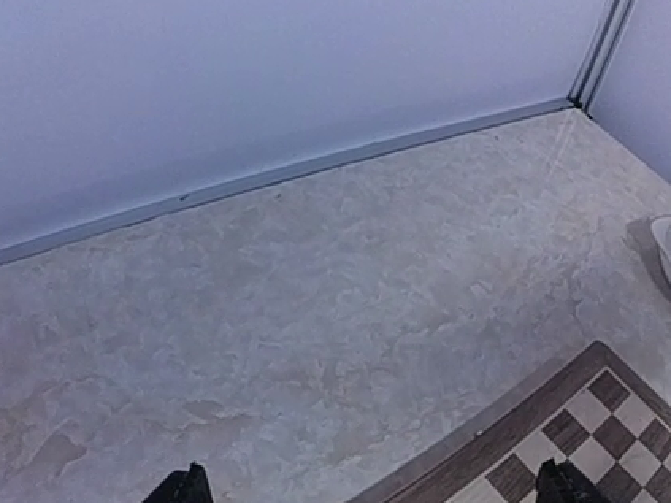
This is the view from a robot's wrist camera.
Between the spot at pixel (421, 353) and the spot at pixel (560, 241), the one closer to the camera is the spot at pixel (421, 353).
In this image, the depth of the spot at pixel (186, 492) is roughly 0.089 m.
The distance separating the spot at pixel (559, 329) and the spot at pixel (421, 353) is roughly 0.138 m.
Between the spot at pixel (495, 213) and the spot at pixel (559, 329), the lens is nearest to the spot at pixel (559, 329).
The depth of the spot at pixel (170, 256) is 0.483 m.
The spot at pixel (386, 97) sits 0.625 m from the camera.
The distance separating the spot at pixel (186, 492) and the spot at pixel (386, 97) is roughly 0.584 m.
